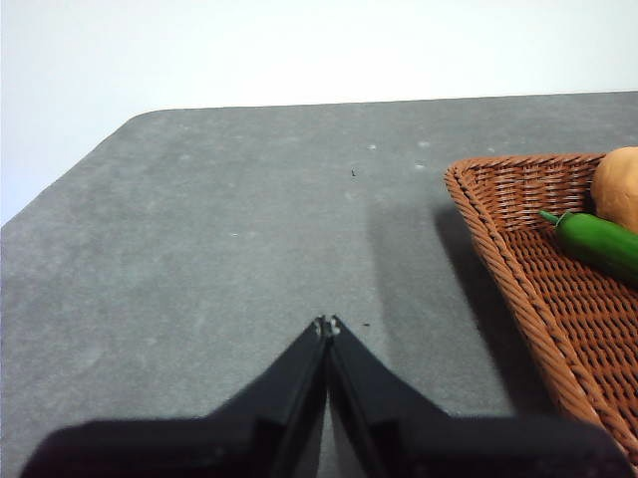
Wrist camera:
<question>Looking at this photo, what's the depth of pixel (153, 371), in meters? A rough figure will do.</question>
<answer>0.28 m</answer>
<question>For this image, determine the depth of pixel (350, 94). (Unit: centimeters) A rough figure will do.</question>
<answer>72 cm</answer>
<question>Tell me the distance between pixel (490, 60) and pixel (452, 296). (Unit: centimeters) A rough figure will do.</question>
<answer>52 cm</answer>
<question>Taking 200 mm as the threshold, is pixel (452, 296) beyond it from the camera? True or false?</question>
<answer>true</answer>
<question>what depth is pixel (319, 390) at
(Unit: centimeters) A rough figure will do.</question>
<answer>11 cm</answer>
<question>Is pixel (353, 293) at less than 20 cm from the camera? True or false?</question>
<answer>false</answer>
